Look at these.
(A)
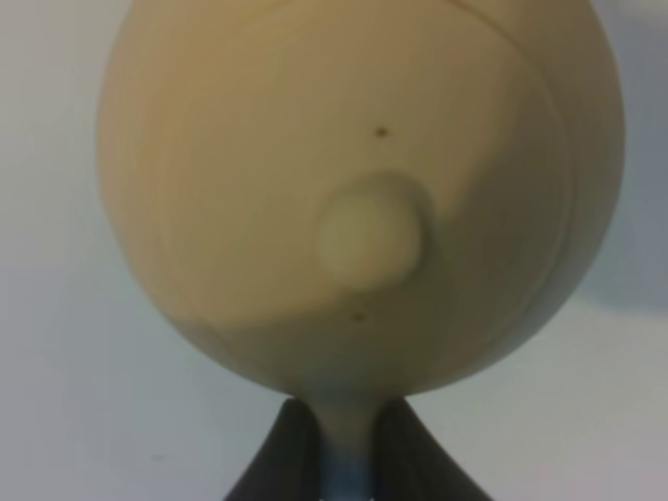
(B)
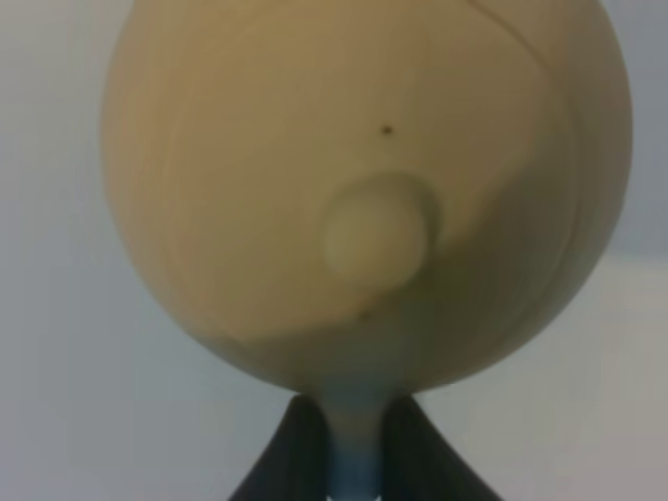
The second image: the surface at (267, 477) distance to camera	9 centimetres.
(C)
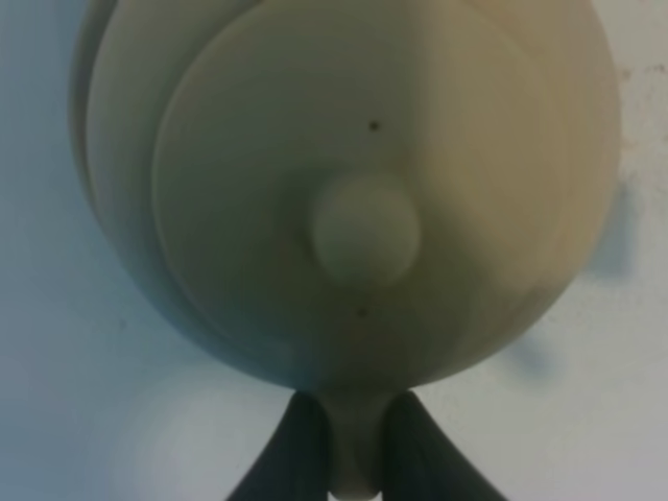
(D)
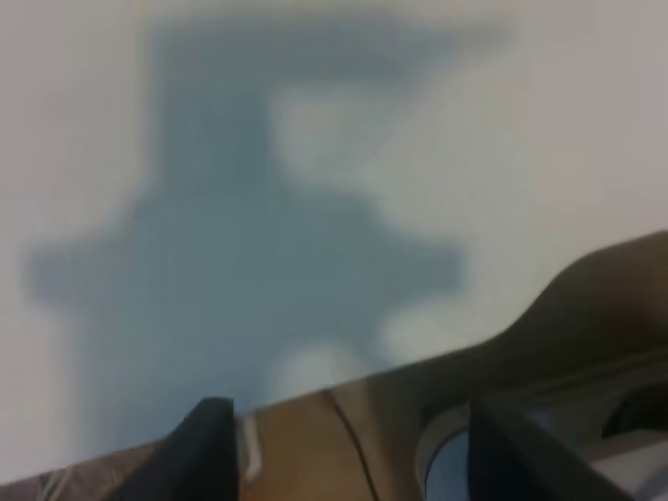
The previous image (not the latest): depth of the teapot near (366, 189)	10 centimetres.
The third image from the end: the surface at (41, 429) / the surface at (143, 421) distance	5 centimetres.
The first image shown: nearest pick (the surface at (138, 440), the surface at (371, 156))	The surface at (371, 156).
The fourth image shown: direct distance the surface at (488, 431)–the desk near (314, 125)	20 centimetres.
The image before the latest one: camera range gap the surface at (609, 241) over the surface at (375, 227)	8 centimetres.
